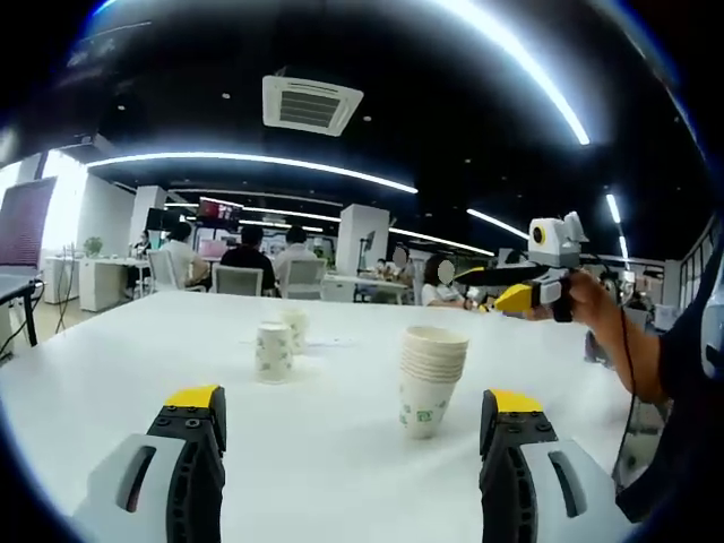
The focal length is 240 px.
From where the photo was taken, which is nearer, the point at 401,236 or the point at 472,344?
the point at 472,344

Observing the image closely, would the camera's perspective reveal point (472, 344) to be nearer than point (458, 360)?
No

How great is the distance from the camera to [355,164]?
3.616m

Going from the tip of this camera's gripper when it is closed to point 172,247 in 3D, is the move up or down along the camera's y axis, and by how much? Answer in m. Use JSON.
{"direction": "up", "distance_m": 0.381}

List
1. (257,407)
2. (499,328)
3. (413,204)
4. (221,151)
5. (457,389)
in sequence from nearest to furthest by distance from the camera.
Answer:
(257,407), (457,389), (499,328), (221,151), (413,204)

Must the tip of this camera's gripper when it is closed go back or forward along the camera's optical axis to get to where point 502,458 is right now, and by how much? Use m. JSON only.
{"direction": "back", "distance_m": 0.073}

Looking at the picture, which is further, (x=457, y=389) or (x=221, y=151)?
(x=221, y=151)

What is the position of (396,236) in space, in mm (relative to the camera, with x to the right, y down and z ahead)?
(881, -1133, 5575)

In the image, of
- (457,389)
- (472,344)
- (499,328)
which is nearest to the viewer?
(457,389)

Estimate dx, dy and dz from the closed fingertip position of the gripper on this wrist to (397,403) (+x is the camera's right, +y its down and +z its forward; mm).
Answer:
(57, 119, 187)

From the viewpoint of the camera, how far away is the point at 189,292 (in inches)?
35.56

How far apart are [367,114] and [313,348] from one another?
270.4 centimetres

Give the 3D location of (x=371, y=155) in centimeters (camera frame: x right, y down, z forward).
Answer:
(18.6, -194.6, 324.4)

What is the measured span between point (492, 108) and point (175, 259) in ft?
10.856

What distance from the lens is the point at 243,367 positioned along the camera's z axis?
356 millimetres

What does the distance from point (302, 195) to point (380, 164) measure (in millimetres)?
2540

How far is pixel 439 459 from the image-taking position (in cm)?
18.9

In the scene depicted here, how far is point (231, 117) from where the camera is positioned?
2168mm

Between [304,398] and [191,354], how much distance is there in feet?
0.781

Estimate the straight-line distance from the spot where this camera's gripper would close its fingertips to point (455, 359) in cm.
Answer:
13.3

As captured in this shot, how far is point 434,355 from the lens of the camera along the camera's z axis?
0.213 meters

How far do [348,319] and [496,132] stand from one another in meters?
2.753

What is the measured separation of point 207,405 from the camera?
0.232 ft

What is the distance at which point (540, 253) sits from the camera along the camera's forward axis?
26.2cm

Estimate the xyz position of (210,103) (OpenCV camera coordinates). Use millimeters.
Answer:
(-1738, -2125, 1788)

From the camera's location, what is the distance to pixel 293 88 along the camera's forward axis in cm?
159.5

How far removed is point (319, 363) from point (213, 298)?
719 millimetres
